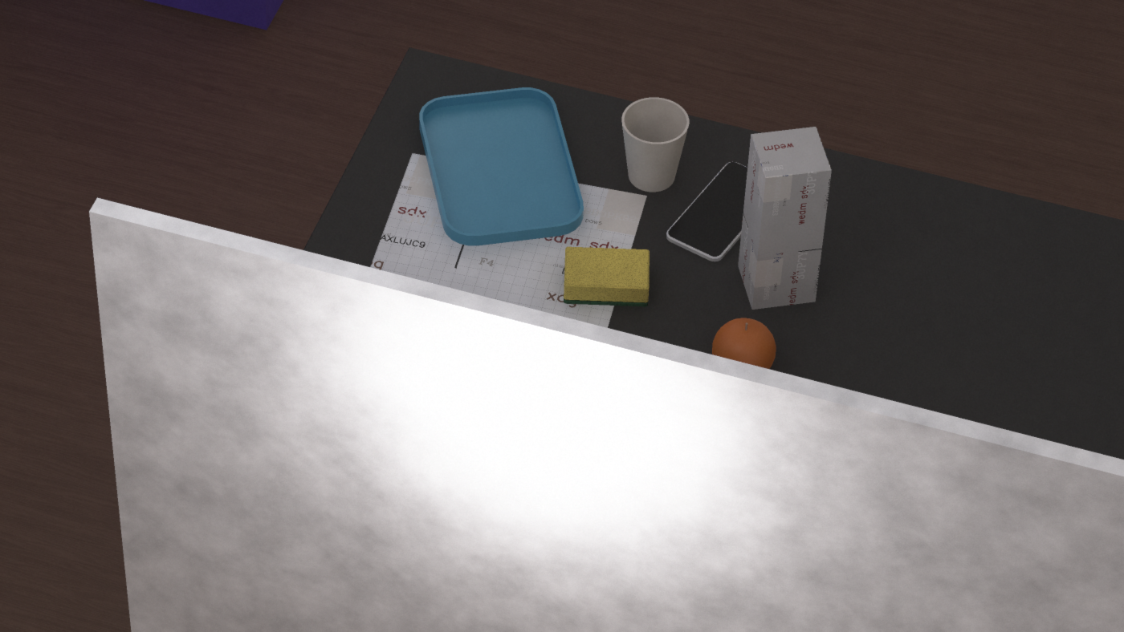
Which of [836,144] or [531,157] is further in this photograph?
[836,144]

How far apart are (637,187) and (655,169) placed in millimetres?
47

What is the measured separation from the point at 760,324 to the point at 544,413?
2.140 feet

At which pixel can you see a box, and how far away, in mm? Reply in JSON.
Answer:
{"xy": [783, 217], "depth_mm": 3924}

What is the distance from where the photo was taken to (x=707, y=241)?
4093 mm

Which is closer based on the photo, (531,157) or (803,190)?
(803,190)

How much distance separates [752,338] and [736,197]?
0.289 meters

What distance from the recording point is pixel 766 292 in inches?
157.94

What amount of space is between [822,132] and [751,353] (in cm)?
129.4

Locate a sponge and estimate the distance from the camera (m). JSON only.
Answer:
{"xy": [606, 277], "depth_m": 4.013}

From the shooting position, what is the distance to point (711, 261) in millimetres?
4080

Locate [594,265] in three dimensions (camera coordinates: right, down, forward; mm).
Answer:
(38, -59, 4025)

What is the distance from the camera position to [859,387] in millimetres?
3952

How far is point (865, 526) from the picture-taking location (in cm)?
330.2

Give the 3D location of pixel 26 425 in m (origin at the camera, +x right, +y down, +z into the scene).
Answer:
(-0.732, 0.150, 4.708)

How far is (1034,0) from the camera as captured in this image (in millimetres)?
5365

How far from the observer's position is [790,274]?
399.7 cm

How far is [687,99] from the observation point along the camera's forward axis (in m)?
5.189

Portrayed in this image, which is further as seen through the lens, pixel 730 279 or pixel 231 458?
pixel 730 279
